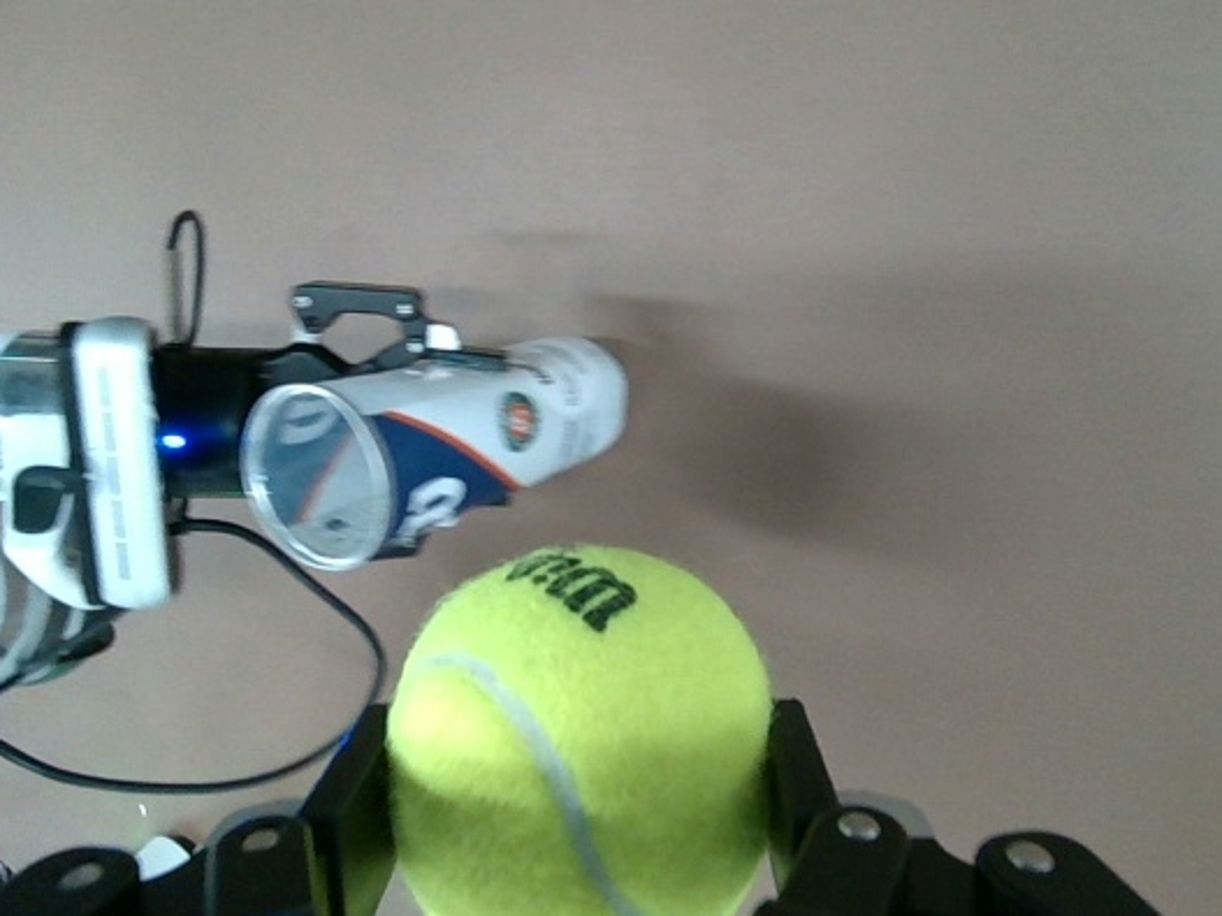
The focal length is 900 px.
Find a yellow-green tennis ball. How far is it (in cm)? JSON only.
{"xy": [583, 703], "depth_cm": 11.9}
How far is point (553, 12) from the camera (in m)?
0.51
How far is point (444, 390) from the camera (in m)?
0.41
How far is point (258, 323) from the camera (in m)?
0.70
